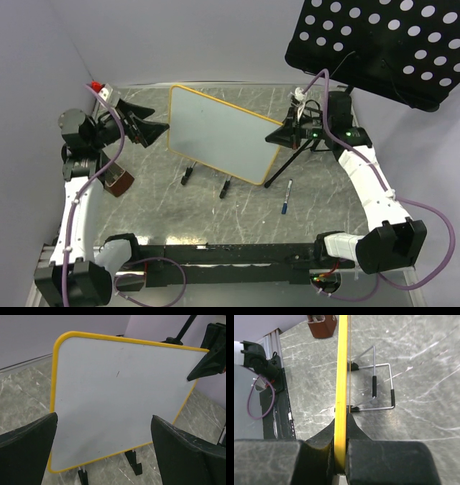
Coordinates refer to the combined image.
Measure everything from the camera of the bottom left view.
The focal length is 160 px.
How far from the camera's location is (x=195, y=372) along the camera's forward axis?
36.7 cm

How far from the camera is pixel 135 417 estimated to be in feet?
1.193

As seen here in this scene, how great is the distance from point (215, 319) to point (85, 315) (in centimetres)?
52.8

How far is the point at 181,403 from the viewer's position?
43.4cm

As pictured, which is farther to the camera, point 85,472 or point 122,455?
point 122,455

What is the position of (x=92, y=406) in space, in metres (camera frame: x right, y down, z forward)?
(-0.035, 0.011, 0.277)

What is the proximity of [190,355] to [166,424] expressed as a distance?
273mm

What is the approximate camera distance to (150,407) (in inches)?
14.61

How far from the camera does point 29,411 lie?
0.507 metres

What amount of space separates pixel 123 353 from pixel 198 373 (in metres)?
0.220

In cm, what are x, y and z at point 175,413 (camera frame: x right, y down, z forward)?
(17.2, 3.7, 45.0)

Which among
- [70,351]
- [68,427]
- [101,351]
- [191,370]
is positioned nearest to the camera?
[70,351]

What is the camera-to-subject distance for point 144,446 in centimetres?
53.6

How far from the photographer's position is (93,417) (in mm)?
295

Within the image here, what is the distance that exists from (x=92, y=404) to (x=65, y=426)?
0.059 m

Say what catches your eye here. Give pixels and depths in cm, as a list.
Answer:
- board [114, 393]: 28.7 cm

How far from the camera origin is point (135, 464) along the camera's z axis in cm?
47.0

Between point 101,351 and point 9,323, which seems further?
point 9,323
